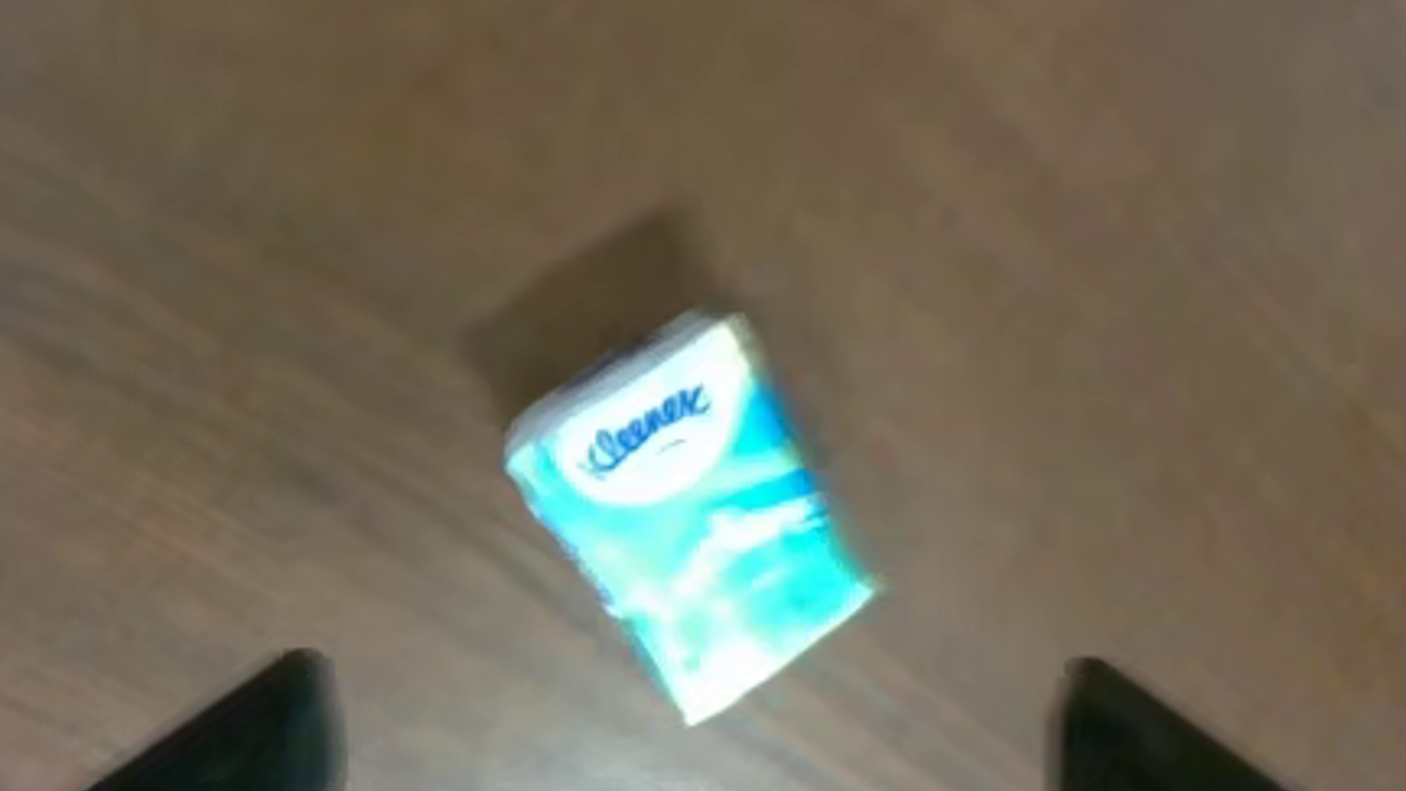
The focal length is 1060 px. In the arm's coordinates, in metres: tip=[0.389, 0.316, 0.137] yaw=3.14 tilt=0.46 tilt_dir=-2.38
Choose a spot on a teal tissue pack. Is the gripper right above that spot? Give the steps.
Teal tissue pack: at (652, 457)
Where the gripper would land: (471, 407)
Error right in the image ≈ 0.029 m
Error up in the image ≈ -0.004 m
Image right, in the arm's axes = (cos(yaw), sin(yaw)) = (cos(3.14), sin(3.14)) = (-1.000, 0.002)
Image up, in the arm's axes = (-sin(yaw), cos(yaw)) = (-0.002, -1.000)
Move = error right × image right + error up × image up = 0.029 × (-1.000, 0.002) + (-0.004) × (-0.002, -1.000) = (-0.029, 0.004) m
Target = tip + move = (0.389, 0.316) + (-0.029, 0.004) = (0.360, 0.320) m
Length of the move = √((-0.029)² + 0.004²) = 0.029 m
Lined up (within 0.02 m)? 0.029 ≥ 0.02, so no
